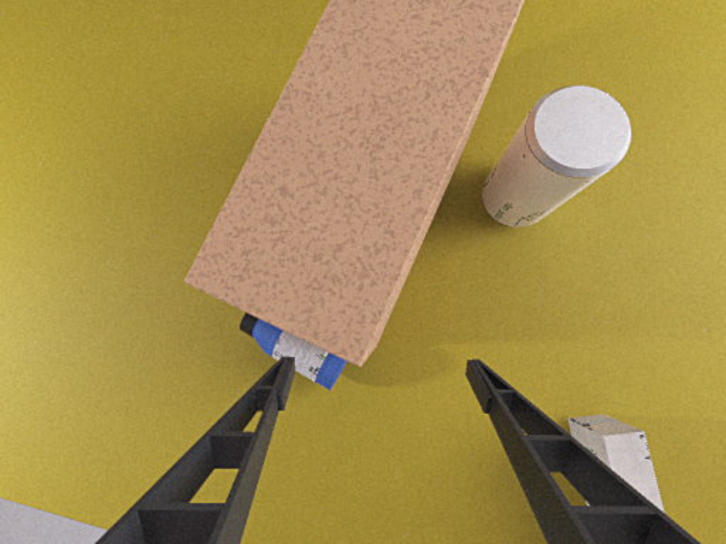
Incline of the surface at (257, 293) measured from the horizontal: 0 degrees
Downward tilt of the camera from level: 80 degrees
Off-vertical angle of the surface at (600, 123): 90 degrees
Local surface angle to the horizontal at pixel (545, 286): 0 degrees
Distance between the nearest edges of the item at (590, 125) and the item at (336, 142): 32 mm
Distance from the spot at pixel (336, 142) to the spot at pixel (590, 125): 168 mm
